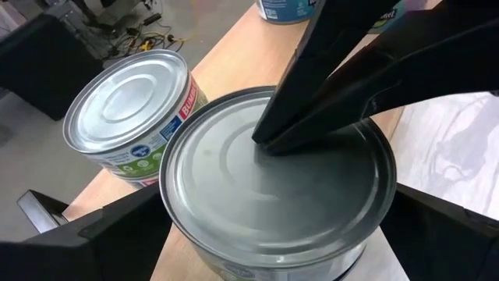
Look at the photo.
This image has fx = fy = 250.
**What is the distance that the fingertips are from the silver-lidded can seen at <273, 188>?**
0.019 m.

